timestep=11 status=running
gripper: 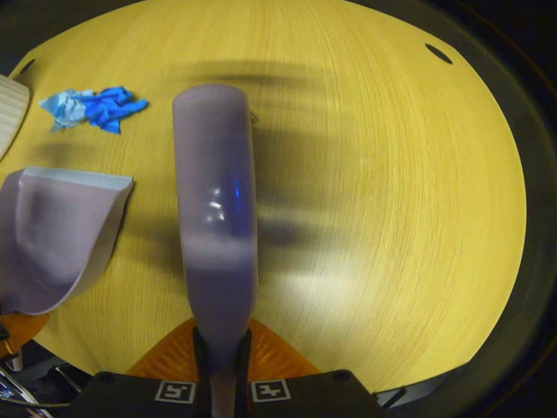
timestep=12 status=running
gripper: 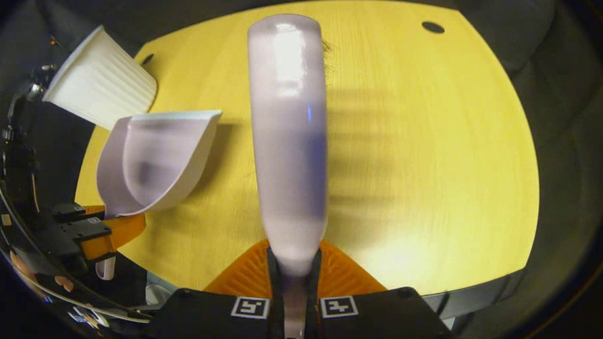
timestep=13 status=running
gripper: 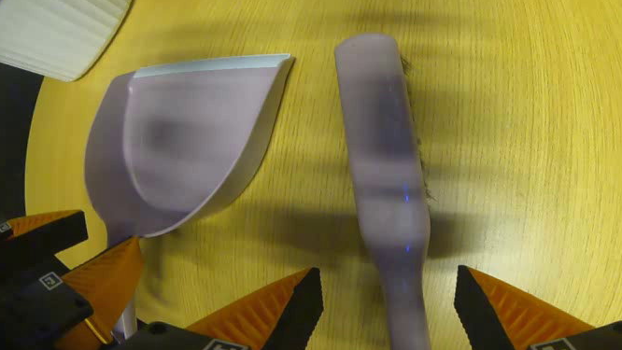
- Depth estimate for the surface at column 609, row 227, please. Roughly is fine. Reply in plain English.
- The surface at column 609, row 227 is at a depth of 5 inches.
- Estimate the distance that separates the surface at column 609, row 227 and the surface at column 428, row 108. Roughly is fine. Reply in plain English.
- As the crow flies, the surface at column 609, row 227 to the surface at column 428, row 108 is 6 inches.
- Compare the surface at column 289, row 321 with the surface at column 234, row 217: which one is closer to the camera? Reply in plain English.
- Of the two, the surface at column 289, row 321 and the surface at column 234, row 217, the one nearest the camera is the surface at column 289, row 321.
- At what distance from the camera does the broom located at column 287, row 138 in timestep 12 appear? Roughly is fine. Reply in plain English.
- The broom located at column 287, row 138 in timestep 12 has a depth from the camera of 4 inches.
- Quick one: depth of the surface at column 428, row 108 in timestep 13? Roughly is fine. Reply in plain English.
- The surface at column 428, row 108 in timestep 13 has a depth from the camera of 7 inches.
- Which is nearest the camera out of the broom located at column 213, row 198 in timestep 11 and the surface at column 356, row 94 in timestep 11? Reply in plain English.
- Measured from the camera, the closer of the broom located at column 213, row 198 in timestep 11 and the surface at column 356, row 94 in timestep 11 is the broom located at column 213, row 198 in timestep 11.
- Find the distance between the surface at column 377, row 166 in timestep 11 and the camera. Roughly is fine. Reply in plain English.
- Seen from the camera, the surface at column 377, row 166 in timestep 11 lies at a depth of 8 inches.
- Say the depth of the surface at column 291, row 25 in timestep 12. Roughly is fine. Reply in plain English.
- From the lens, the surface at column 291, row 25 in timestep 12 is about 3 inches away.
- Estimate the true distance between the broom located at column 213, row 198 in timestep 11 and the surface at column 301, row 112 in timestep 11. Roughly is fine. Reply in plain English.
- From the broom located at column 213, row 198 in timestep 11 to the surface at column 301, row 112 in timestep 11 it is 6 inches.
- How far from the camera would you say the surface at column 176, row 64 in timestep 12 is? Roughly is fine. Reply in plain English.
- By my estimate, the surface at column 176, row 64 in timestep 12 is 15 inches from the camera.
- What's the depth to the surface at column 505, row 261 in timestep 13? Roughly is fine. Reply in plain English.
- The surface at column 505, row 261 in timestep 13 sits 6 inches from the camera.
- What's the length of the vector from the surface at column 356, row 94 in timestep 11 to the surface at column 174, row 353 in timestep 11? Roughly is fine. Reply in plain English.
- The distance separating the surface at column 356, row 94 in timestep 11 and the surface at column 174, row 353 in timestep 11 is roughly 11 inches.
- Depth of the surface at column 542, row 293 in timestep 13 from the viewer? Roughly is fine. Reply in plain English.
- From where the picture was taken, the surface at column 542, row 293 in timestep 13 is about 5 inches away.
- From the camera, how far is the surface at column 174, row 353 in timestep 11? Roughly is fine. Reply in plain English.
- From where the picture was taken, the surface at column 174, row 353 in timestep 11 is about 3 inches away.
